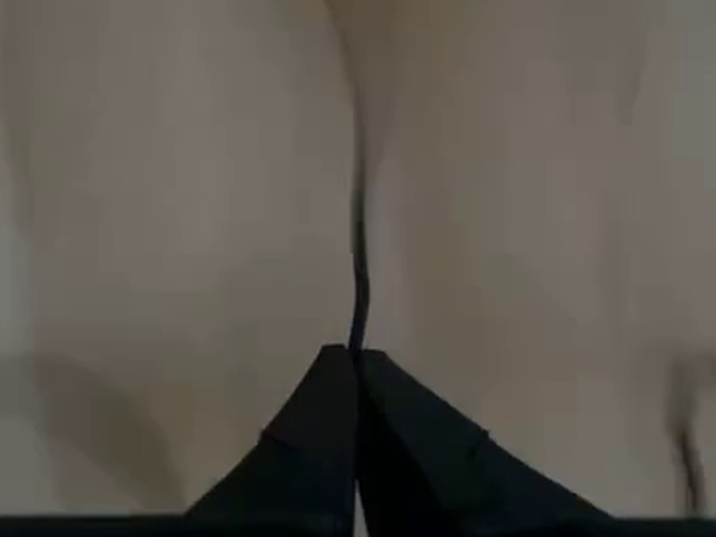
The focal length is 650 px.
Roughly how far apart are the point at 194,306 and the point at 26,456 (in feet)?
0.16

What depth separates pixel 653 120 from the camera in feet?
0.50

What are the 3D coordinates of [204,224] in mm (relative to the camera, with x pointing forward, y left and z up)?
(141, 34, 10)

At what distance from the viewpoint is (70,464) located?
13.5 centimetres

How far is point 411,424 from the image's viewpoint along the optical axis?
0.256 ft

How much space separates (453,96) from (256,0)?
4.9 cm

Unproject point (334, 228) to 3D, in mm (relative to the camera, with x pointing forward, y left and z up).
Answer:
(144, 6, 9)

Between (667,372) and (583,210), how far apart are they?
40mm

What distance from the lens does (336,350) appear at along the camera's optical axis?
10.4 centimetres

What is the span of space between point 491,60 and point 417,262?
0.05 m

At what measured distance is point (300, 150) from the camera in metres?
0.14

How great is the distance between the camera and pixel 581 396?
14.8 cm

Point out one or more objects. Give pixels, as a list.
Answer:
- thin cable [358, 302]

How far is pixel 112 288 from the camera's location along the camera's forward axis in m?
0.14

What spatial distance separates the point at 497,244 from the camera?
0.484 ft
